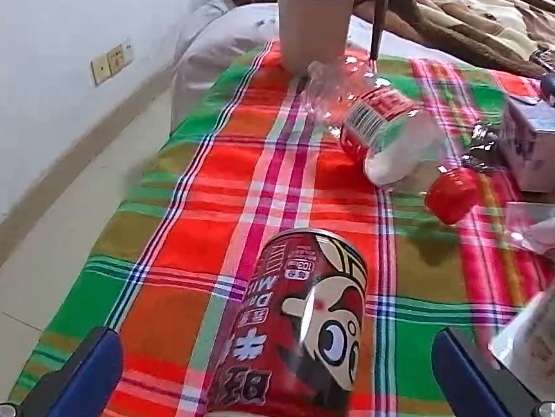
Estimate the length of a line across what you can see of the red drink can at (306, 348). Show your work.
True size ≈ 5.0 cm
Edges: (228, 331), (360, 361)
Size in the image = √((360 − 228)² + (361 − 331)²) = 135 px
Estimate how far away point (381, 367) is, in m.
0.167
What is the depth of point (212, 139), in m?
0.313
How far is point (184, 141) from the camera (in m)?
0.313
